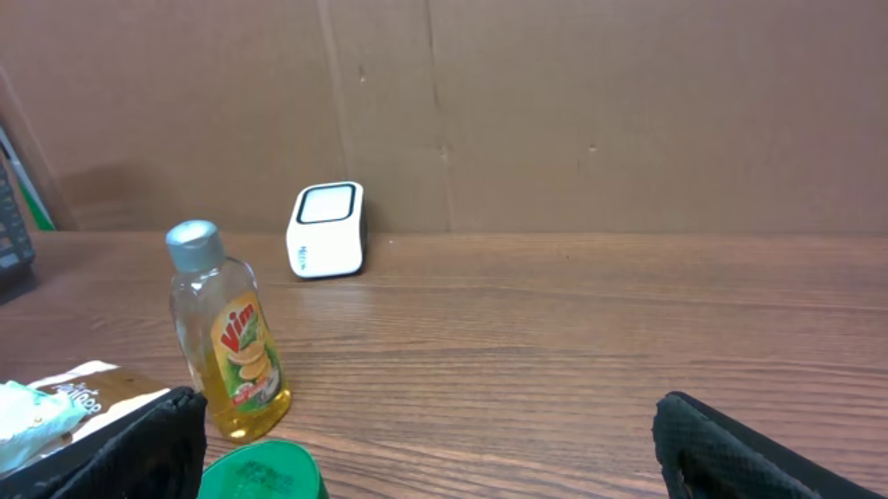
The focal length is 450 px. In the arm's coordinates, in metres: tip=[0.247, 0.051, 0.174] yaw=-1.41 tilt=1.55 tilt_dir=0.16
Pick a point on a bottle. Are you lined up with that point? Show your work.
Bottle: at (228, 333)
Spot straight below the gripper: below the image
Error right in the image ≈ -0.153 m
Error up in the image ≈ 0.176 m
Image right, in the arm's axes = (cos(yaw), sin(yaw)) = (cos(-1.41), sin(-1.41)) = (0.160, -0.987)
Image up, in the arm's axes = (-sin(yaw), cos(yaw)) = (0.987, 0.160)
Move = error right × image right + error up × image up = -0.153 × (0.160, -0.987) + 0.176 × (0.987, 0.160) = (0.149, 0.179) m
New position = tip + move = (0.247, 0.051) + (0.149, 0.179) = (0.396, 0.230) m
Distance to move = √(0.149² + 0.179²) = 0.233 m
Lined up (within 0.02 m)? 0.233 ≥ 0.02, so no
